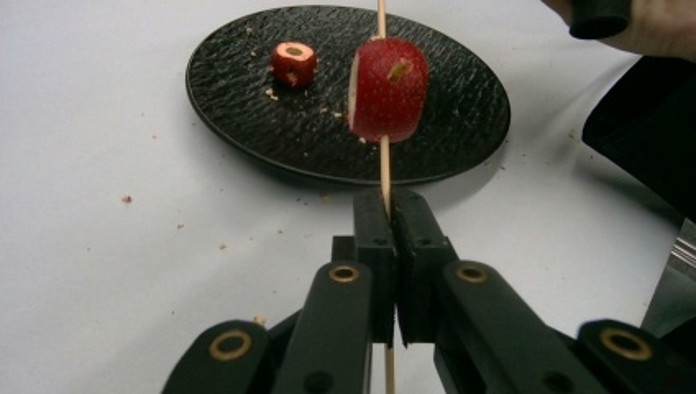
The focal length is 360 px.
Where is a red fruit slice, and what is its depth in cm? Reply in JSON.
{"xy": [388, 89], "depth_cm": 9.1}
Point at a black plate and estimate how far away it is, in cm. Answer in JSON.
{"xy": [291, 130], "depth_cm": 20.4}
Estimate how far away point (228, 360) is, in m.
0.053
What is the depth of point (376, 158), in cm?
19.4
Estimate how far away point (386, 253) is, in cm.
7.8
